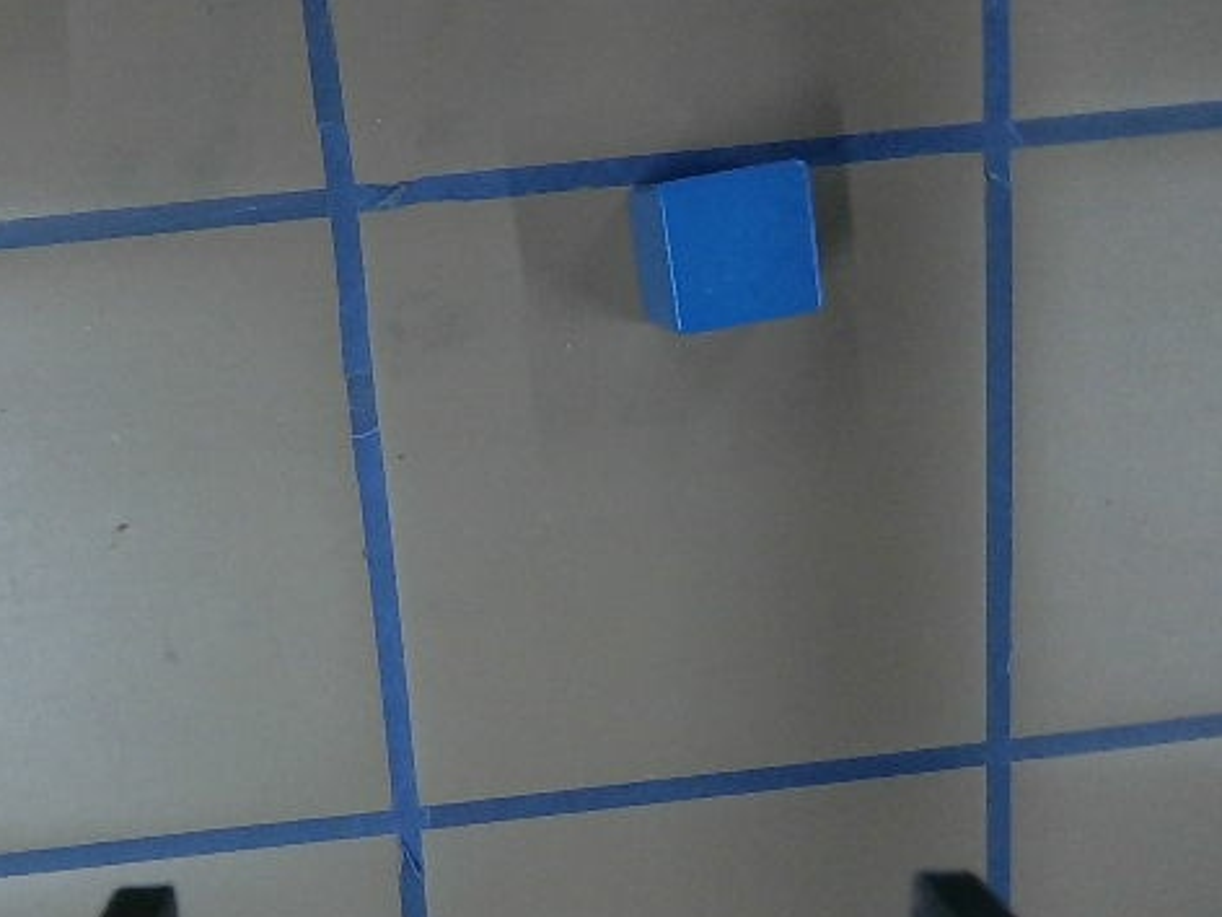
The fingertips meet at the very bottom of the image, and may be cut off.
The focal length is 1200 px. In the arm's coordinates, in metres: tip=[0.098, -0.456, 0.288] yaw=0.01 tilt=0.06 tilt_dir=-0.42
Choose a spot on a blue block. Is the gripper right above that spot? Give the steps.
Blue block: pixel (728, 239)
Going straight down, the gripper lands at: (445, 530)
Error right in the picture ≈ 0.091 m
Error up in the picture ≈ 0.101 m
Picture right, in the arm's axes = (cos(yaw), sin(yaw)) = (cos(0.01), sin(0.01)) = (1.000, 0.010)
Picture up, in the arm's axes = (-sin(yaw), cos(yaw)) = (-0.010, 1.000)
Move = error right × picture right + error up × picture up = 0.091 × (1.000, 0.010) + 0.101 × (-0.010, 1.000) = (0.090, 0.102) m
New position = tip + move = (0.098, -0.456) + (0.090, 0.102) = (0.188, -0.354) m
Length of the move = √(0.090² + 0.102²) = 0.136 m
Lined up (within 0.02 m)? 0.136 ≥ 0.02, so no
